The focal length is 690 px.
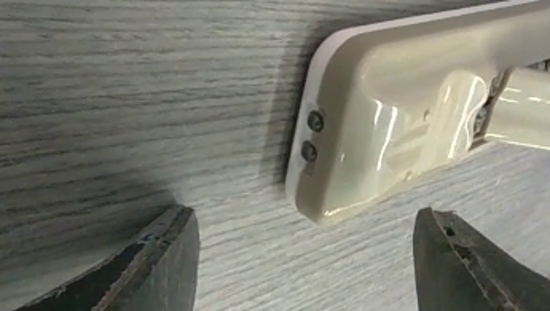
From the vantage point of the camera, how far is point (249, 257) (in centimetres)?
18.1

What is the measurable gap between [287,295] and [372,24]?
86mm

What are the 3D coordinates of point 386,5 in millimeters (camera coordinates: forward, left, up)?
(171, -28, 38)

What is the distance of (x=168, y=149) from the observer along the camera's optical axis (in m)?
0.14

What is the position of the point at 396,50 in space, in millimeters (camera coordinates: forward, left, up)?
(155, -28, 24)

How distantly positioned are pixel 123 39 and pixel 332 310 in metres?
0.15

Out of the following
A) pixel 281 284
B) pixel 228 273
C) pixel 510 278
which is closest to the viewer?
pixel 510 278

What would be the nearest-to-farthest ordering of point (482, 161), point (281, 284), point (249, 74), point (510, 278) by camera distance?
1. point (510, 278)
2. point (249, 74)
3. point (281, 284)
4. point (482, 161)

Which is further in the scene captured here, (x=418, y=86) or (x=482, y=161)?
(x=482, y=161)

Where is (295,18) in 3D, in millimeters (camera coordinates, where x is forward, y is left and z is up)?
(148, -5, 30)

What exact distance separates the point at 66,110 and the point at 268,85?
0.05 meters

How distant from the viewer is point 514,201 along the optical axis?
34.2cm

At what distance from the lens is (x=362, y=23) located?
16.7cm

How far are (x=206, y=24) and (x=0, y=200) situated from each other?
0.155ft

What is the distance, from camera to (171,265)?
0.12 meters

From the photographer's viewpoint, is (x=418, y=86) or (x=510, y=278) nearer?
(x=510, y=278)

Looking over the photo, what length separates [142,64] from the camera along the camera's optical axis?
12.4cm

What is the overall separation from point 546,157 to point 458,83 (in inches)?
7.78

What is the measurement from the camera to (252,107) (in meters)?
0.15

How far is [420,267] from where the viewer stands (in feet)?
0.44

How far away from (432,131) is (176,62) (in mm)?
75

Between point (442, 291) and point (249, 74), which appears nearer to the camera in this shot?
point (442, 291)

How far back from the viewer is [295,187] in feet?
0.55
